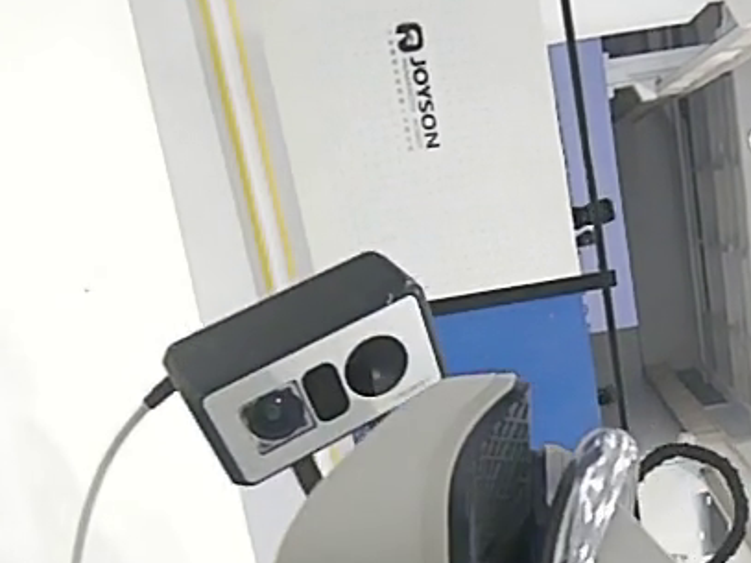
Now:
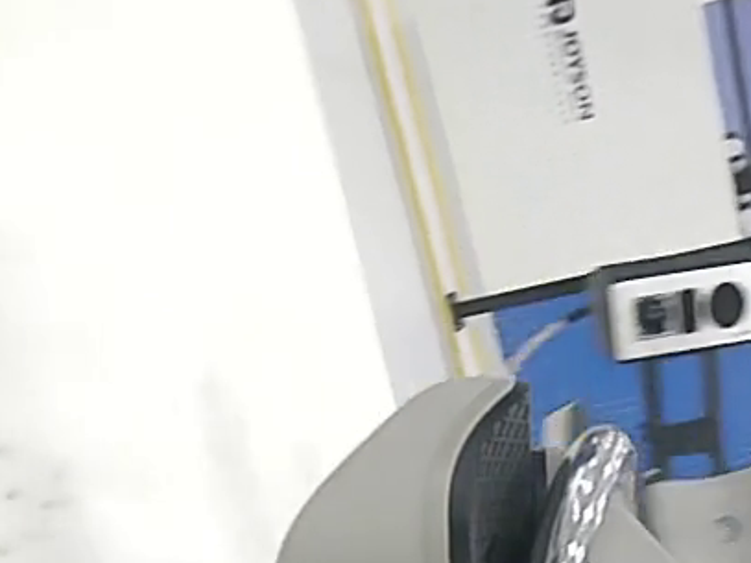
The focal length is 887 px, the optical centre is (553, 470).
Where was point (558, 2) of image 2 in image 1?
[407, 31]
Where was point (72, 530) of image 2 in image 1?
out of view
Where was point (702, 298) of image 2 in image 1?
moved
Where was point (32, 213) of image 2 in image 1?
out of view
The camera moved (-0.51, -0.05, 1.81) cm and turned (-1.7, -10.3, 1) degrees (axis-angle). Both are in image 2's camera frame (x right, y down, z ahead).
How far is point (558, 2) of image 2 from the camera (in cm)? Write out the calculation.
Same point in image 1: (407, 31)
Lens distortion: small
Corrected for the turn = (407, 31) rotated by (1.7, 10.3, -1) degrees = (559, 5)
Shift in y = 5 - 2 = 3 px, too small to triangulate
Depth by eye ≈ 271.0 cm
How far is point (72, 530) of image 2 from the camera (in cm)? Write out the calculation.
Same point in image 1: out of view, so can't triangulate
Depth by eye ≈ 30.1 cm
